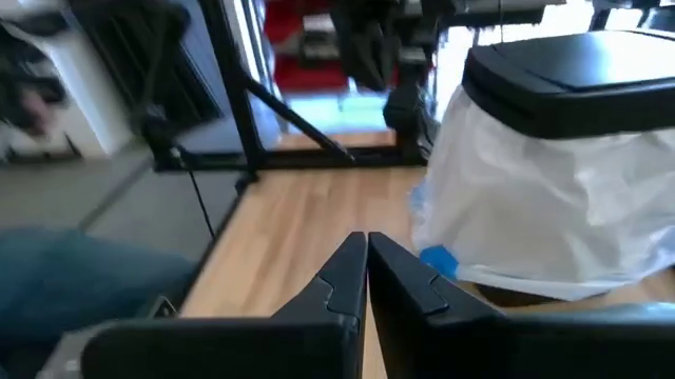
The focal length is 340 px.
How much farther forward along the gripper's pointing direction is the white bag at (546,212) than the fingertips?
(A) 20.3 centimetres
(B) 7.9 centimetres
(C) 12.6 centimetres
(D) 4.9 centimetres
A
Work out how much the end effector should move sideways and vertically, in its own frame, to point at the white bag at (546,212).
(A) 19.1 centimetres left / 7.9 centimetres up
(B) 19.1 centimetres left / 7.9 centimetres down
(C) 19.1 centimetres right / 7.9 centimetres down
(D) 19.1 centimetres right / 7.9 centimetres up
C
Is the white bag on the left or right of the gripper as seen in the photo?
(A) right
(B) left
A
